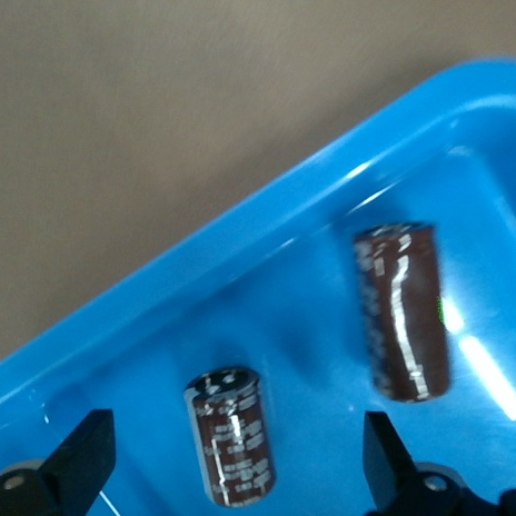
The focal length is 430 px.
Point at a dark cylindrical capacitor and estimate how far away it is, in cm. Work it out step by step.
Location: (224, 399)
Endpoints: (218, 371), (246, 503)
Size in pixels = √((246 − 218)² + (503 − 371)²) = 135 px
Physical size ≈ 5.1 cm
Depth = focal length × physical size ÷ size in pixels = 430 × 5.1 ÷ 135 = 16.2 cm
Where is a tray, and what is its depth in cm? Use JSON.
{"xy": [493, 152], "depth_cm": 15.3}
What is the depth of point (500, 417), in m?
0.179
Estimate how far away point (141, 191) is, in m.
0.174
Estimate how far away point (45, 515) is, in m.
0.093
